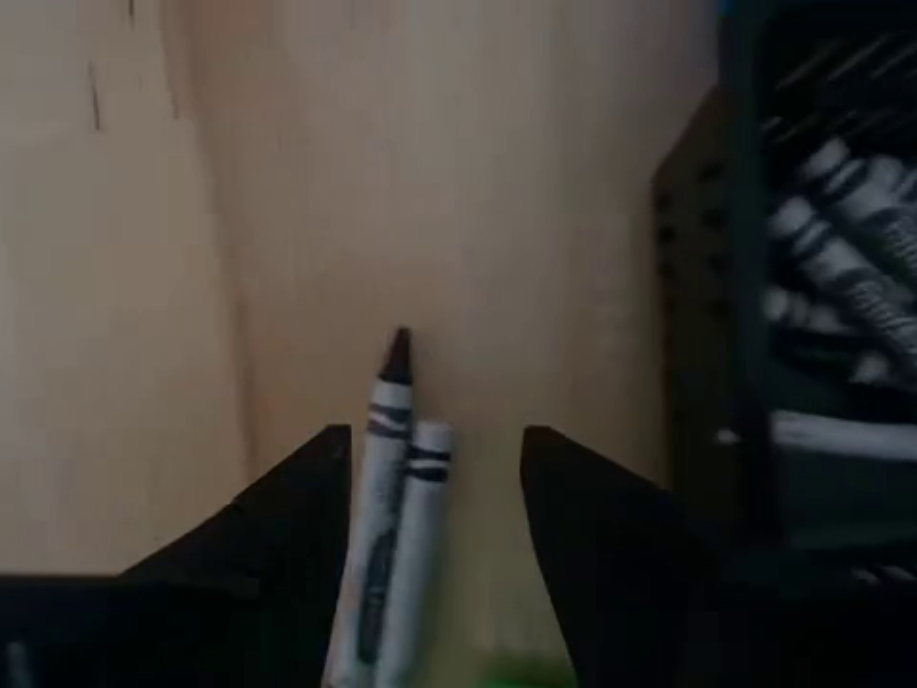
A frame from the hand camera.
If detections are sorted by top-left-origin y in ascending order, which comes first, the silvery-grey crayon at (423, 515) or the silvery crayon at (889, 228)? the silvery crayon
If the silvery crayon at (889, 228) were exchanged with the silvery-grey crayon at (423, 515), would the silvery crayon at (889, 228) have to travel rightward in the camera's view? no
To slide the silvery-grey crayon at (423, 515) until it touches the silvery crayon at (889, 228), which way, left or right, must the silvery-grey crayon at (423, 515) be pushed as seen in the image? right
